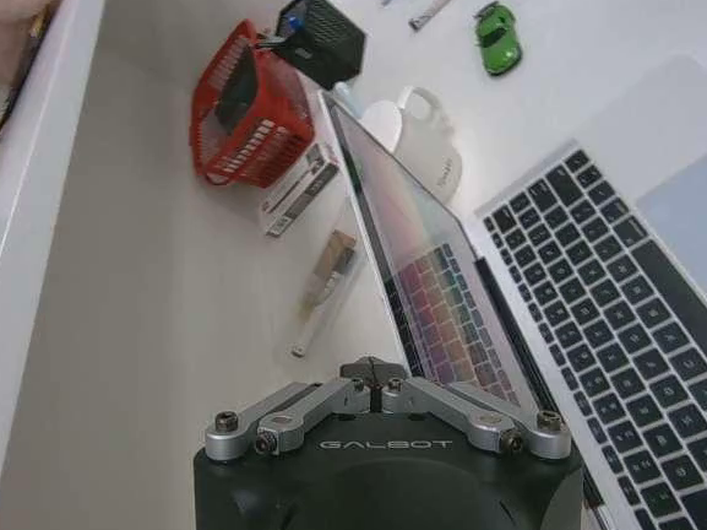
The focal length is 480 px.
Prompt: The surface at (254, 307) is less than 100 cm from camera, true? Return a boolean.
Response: True

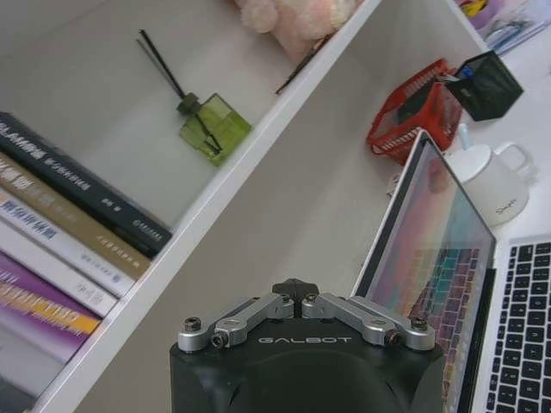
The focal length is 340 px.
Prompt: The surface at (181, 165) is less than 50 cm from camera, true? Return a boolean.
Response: True

